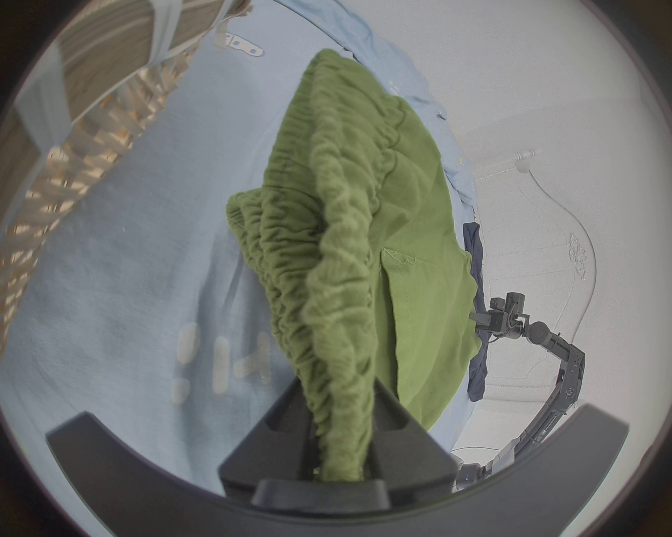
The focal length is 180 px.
pixel (480, 360) distance from lens	436 millimetres
pixel (491, 275) observed depth	780 millimetres
depth at pixel (457, 212)	533 millimetres
camera range to pixel (462, 155)	539 millimetres
3D distance between pixel (457, 212) and pixel (491, 275)	528 millimetres
pixel (476, 403) observed depth	609 millimetres
